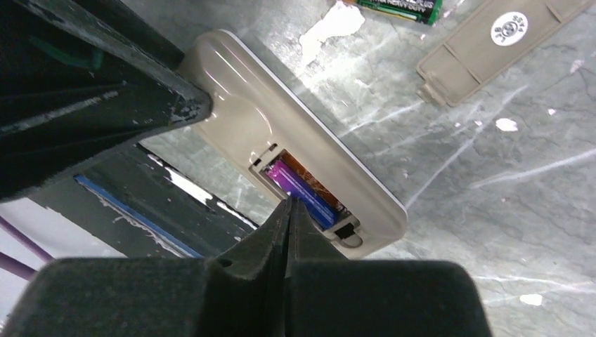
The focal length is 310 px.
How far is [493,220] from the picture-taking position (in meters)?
0.148

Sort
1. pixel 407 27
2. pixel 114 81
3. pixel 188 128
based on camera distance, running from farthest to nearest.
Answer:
pixel 188 128
pixel 407 27
pixel 114 81

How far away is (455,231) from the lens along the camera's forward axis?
15.7 centimetres

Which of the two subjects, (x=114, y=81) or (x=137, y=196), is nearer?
(x=114, y=81)

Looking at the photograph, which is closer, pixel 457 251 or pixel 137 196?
pixel 457 251

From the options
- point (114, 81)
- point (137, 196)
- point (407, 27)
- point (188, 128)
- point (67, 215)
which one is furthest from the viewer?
point (67, 215)

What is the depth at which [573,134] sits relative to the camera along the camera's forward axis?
0.392 feet

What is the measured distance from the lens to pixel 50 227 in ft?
0.891

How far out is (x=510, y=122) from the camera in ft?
0.406

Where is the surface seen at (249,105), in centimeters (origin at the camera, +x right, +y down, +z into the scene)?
(-2.3, -2.7, 13.3)

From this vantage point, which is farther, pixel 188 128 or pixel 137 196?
pixel 137 196

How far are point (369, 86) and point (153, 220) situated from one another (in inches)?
7.13

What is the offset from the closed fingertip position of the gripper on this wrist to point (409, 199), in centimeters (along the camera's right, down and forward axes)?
(6.0, -0.2, 0.6)

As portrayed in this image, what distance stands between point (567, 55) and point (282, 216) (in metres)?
0.118

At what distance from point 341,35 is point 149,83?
7.6 cm

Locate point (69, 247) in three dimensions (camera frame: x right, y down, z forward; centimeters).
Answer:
(-21.6, 7.5, 27.9)

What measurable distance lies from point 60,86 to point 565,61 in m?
0.167

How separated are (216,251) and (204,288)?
205 mm

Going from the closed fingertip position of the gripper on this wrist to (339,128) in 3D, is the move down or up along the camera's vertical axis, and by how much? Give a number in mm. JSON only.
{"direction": "up", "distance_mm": 37}

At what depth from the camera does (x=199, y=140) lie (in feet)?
0.578

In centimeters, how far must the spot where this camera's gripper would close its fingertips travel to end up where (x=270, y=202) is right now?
3.8

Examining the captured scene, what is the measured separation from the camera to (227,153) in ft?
0.488

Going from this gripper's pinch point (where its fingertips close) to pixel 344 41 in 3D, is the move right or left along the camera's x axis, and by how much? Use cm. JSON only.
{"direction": "right", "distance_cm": 2.3}

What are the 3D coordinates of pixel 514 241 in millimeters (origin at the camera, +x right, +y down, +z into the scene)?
(105, 37, 151)

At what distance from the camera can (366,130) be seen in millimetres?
144

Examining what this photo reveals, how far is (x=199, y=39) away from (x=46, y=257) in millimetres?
302

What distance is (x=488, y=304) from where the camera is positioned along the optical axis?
17.5 cm
